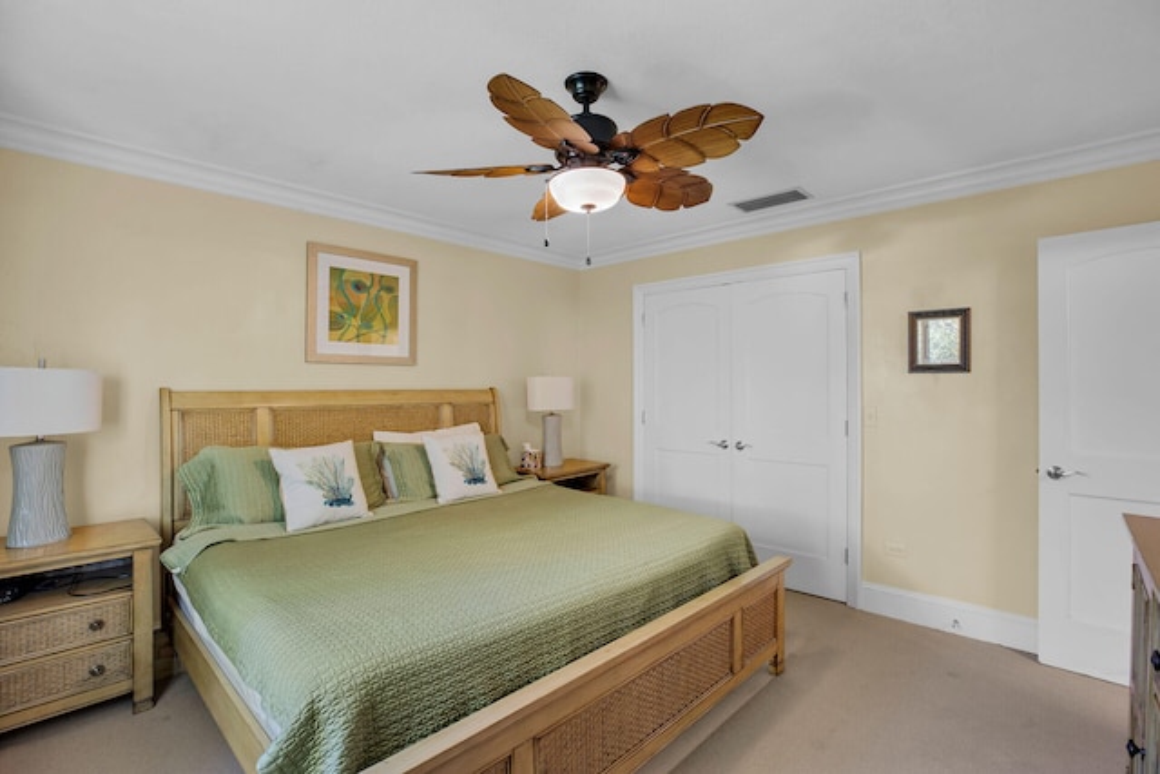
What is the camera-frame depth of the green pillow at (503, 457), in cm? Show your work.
Opposite edges: (489, 434), (509, 483)
Real span across the line of sight: about 35.2 cm
Span in the image = sqrt((509 - 489)^2 + (483 - 434)^2) = 53 px
Focal length: about 560 px
Distance from the camera = focal length * real span / span in the image = 560 * 35.2 / 53 = 371.9 cm
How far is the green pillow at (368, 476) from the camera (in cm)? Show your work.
Opposite edges: (365, 441), (374, 509)
Real span across the line of sight: about 38.2 cm
Span in the image = sqrt((374 - 365)^2 + (509 - 441)^2) = 69 px
Distance from the camera = focal length * real span / span in the image = 560 * 38.2 / 69 = 310.0 cm
